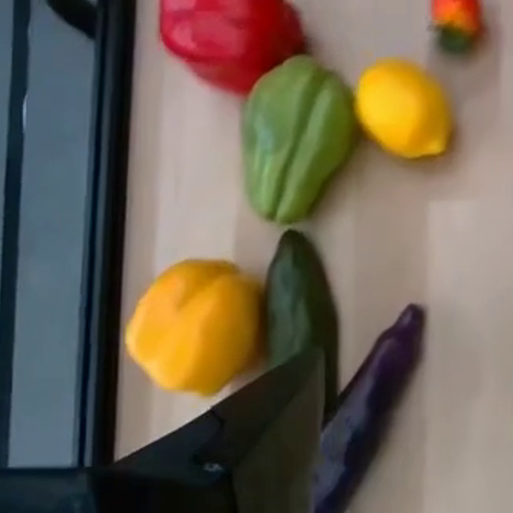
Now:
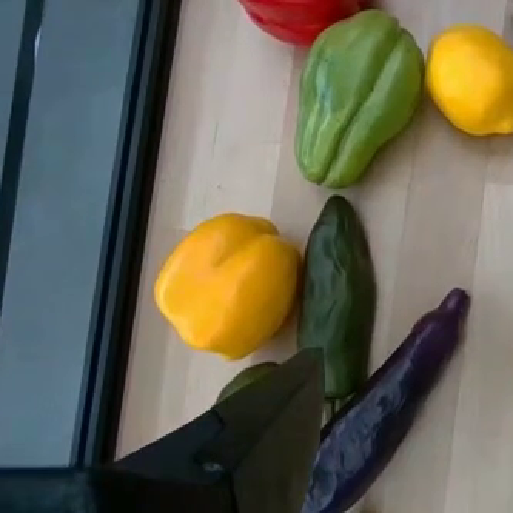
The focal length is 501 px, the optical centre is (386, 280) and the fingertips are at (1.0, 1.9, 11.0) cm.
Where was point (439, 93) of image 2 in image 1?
[370, 123]
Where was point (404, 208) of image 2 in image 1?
[353, 234]
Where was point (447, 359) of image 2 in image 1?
[410, 371]
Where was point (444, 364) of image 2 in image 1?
[407, 376]
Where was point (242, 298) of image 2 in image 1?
[207, 336]
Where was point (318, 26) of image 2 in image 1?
[253, 76]
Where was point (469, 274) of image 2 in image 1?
[421, 289]
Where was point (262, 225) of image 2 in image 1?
[221, 266]
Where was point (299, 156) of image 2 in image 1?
[251, 196]
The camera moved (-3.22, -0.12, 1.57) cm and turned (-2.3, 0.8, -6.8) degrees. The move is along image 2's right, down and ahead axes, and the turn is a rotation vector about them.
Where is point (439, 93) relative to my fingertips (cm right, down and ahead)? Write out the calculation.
Same point in image 1: (370, 123)
Lens distortion: small
With the camera's turn undone = (370, 123) rotated by (2.3, -0.8, 6.8) degrees = (383, 99)
Parallax in x = 383 - 439 = -56 px
Pixels from centre = 383 - 386 = -3 px
Depth = (focal length * move right - pixels from centre * move ahead) / parallax = (501 * (-3.22) - (-3) * 1.57) / (-56) = (-1613.22 - (-4.71)) / (-56) = -1608.51 / (-56) = 28.7 cm
Right of the camera ~ 3.1 cm
Down from the camera ~ -10.9 cm
Offset = (right, down, depth) - fingertips = (3.1, -10.9, 28.7) - (1.0, 1.9, 11.0) = (2.1, -12.8, 17.7) cm
If I closed now, would that point be between the fingertips? no
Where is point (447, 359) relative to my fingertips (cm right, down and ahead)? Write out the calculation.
Same point in image 1: (410, 371)
Lens distortion: small
With the camera's turn undone = (410, 371) rotated by (2.3, -0.8, 6.8) degrees = (393, 352)
Parallax in x = 393 - 447 = -54 px
Pixels from centre = 393 - 386 = 7 px
Depth = (focal length * move right - pixels from centre * move ahead) / parallax = (501 * (-3.22) - 7 * 1.57) / (-54) = (-1613.22 - 10.99) / (-54) = -1624.21 / (-54) = 30.1 cm
Right of the camera = (x - centre x) * depth / focal length = (447 - 386) * 30.1 / 501 = 3.7 cm
Down from the camera = (y - centre y) * depth / focal length = (359 - 280) * 30.1 / 501 = 4.7 cm
Offset = (right, down, depth) - fingertips = (3.7, 4.7, 30.1) - (1.0, 1.9, 11.0) = (2.7, 2.8, 19.1) cm
If I closed now, would that point be between the fingertips? no
